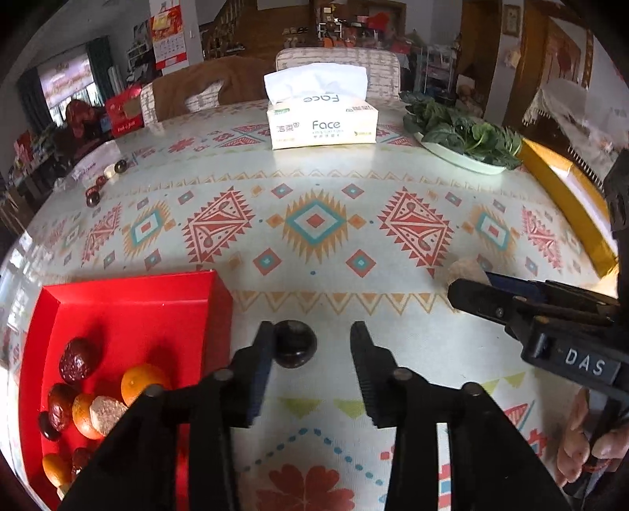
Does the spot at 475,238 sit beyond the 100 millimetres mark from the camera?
Yes

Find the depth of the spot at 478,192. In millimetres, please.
238 millimetres

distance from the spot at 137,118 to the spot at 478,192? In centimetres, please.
278.1 centimetres

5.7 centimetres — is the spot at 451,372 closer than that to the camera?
No

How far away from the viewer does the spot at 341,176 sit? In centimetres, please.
24.9 centimetres

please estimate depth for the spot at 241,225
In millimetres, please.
209 millimetres

